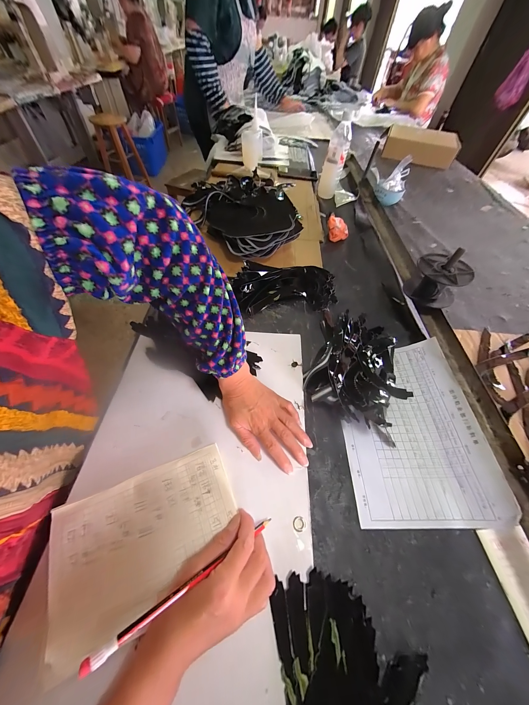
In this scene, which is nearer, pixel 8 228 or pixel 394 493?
pixel 8 228

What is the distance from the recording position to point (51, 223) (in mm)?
150

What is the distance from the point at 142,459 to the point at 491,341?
2.310 feet

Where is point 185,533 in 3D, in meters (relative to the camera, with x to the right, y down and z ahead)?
(-0.096, 0.220, 0.279)

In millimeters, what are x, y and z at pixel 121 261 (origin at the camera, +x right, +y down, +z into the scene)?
(-108, -69, 174)

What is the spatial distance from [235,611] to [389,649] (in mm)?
173

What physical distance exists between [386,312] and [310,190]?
2.090 feet

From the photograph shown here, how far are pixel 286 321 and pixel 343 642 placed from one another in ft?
1.471

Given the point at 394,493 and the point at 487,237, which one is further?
the point at 487,237

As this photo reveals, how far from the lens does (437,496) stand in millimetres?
329

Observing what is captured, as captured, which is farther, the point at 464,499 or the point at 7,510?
the point at 464,499

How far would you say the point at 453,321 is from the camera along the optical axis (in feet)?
1.731

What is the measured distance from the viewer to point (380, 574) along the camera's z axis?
0.904 feet

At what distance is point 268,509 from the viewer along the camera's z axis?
30.6 cm

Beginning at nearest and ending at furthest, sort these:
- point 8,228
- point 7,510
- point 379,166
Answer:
point 8,228
point 7,510
point 379,166

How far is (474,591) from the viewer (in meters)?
0.277

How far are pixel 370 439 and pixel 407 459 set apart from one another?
60 millimetres

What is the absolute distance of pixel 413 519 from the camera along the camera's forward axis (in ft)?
1.020

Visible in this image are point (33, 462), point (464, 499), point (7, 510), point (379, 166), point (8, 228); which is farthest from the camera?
point (379, 166)

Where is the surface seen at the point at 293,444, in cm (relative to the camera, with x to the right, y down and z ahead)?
(4.2, 13.3, 33.0)

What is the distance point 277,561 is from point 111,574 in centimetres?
18.8

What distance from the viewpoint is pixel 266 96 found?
5.458 feet

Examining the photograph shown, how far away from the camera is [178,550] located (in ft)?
0.887
